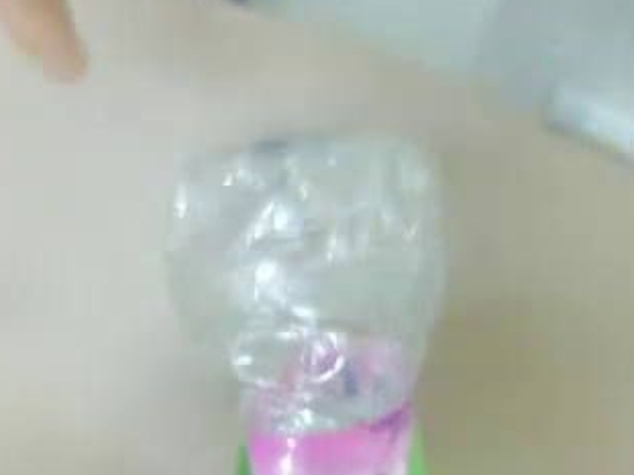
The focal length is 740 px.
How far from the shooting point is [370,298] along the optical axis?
0.389 ft

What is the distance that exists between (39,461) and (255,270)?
167 mm

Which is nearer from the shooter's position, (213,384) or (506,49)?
(213,384)

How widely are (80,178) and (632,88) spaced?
106.0cm

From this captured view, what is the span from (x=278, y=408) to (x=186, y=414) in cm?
13.3

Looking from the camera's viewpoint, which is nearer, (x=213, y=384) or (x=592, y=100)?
(x=213, y=384)

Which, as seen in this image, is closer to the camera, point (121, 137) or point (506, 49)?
point (121, 137)

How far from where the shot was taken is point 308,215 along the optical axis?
12.1 centimetres

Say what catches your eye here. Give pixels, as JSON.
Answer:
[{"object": "clear bottle", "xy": [302, 241]}]

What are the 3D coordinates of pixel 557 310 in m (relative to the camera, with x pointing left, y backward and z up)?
(-0.077, -0.231, -0.023)

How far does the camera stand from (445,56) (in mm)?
1106

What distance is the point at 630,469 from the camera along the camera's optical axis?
0.235 meters

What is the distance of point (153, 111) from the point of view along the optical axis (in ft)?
0.758

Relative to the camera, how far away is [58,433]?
241mm

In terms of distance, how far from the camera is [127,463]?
24.1cm

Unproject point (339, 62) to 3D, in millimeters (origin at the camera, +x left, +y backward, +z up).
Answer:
(-7, -227, 54)

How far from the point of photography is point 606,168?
0.227 m

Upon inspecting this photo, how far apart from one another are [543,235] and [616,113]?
38.45 inches
